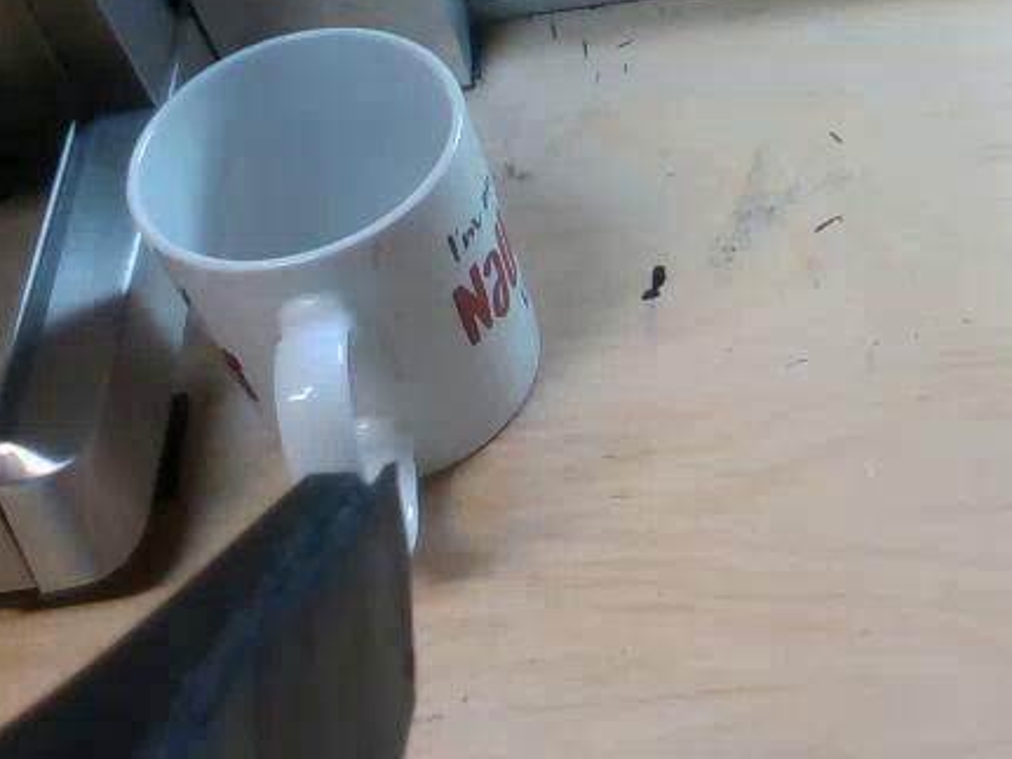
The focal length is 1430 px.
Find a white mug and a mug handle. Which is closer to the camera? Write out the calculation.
White mug: pixel (311, 189), depth ≈ 40.4 cm
Mug handle: pixel (322, 431), depth ≈ 31.4 cm
Compare the depths: 31.4 < 40.4
Answer: mug handle
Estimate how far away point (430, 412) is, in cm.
37.3
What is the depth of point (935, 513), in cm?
36.7
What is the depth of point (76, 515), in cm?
35.0
